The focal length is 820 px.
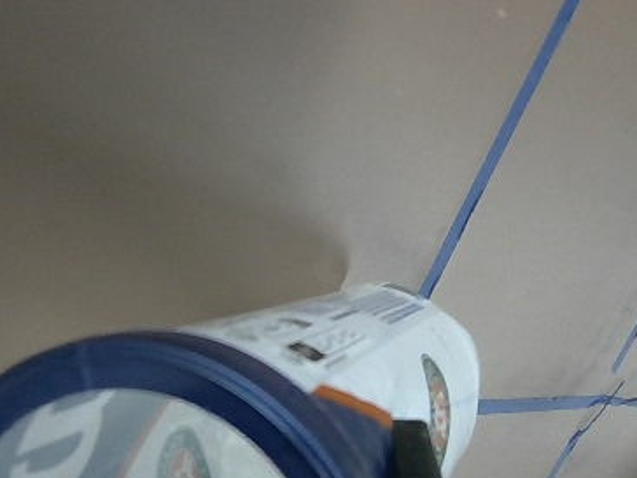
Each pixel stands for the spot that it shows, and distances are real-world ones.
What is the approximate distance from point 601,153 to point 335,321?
26.7 centimetres

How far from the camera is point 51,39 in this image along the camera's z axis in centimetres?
20.7

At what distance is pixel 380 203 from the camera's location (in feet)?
1.040

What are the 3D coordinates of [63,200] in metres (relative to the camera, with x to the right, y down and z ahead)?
(-0.071, -0.011, 0.230)

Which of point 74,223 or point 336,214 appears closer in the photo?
point 74,223

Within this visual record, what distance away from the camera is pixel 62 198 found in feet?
0.752

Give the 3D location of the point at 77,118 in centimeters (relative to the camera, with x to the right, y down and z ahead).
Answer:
(-6.5, -3.2, 22.1)

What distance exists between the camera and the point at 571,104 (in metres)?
0.367

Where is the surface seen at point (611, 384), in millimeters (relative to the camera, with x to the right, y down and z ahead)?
(201, 99, 557)

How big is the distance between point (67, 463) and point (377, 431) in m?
0.066

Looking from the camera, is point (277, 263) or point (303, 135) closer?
point (303, 135)

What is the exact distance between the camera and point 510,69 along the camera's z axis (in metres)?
0.329

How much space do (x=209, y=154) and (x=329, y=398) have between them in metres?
0.133

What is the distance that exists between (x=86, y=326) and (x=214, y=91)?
83 mm

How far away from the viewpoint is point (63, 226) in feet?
0.767

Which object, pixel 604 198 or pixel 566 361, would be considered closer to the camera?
pixel 604 198

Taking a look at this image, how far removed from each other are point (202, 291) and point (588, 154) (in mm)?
216

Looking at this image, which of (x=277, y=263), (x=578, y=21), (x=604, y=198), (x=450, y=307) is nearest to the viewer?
(x=277, y=263)

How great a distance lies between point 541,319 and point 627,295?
0.090 metres

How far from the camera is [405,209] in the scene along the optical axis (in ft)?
1.075

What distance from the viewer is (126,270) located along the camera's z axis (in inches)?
10.02

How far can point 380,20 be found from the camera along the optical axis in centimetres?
27.3

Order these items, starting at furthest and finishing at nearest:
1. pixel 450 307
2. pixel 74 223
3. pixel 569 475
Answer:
1. pixel 569 475
2. pixel 450 307
3. pixel 74 223
